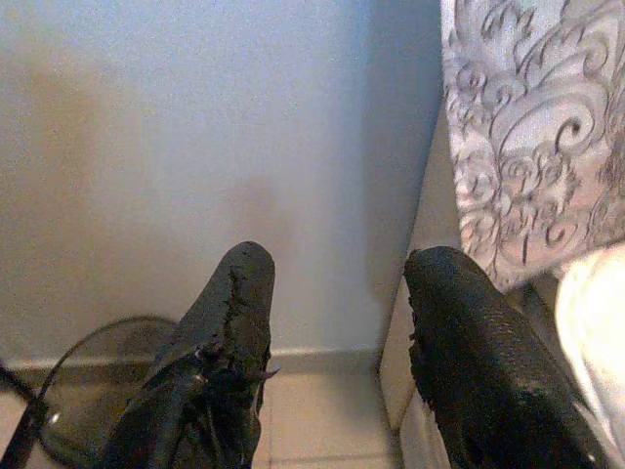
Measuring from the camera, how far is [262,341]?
0.073 metres

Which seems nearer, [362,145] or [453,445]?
[453,445]

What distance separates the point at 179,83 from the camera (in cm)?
42.9

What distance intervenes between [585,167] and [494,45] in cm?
10.6

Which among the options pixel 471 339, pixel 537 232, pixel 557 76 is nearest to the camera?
pixel 471 339

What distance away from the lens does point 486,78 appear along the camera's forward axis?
0.808 ft

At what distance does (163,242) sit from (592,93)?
1.746 feet

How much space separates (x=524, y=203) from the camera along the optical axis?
0.275 m

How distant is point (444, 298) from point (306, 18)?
385 mm

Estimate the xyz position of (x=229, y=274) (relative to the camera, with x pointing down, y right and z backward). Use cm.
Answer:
(0.9, -1.8, -8.2)

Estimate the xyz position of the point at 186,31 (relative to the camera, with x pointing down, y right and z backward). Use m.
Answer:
(-0.200, -0.132, -0.395)

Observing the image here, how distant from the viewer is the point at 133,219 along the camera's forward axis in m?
0.550

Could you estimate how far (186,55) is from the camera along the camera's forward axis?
0.410 metres

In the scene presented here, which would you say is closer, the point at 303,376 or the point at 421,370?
the point at 421,370

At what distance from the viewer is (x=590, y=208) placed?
0.287 m

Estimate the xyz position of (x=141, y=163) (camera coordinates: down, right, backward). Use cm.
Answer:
(-8.4, -22.0, -49.2)

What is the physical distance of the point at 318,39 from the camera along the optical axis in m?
0.403

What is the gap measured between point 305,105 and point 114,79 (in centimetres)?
20.9

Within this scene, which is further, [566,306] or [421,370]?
[566,306]

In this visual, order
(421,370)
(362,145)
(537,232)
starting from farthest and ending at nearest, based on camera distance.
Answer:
(362,145), (537,232), (421,370)

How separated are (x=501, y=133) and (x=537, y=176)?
4.2 cm

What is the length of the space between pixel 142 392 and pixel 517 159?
265 millimetres

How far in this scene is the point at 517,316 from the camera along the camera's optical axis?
0.069 meters
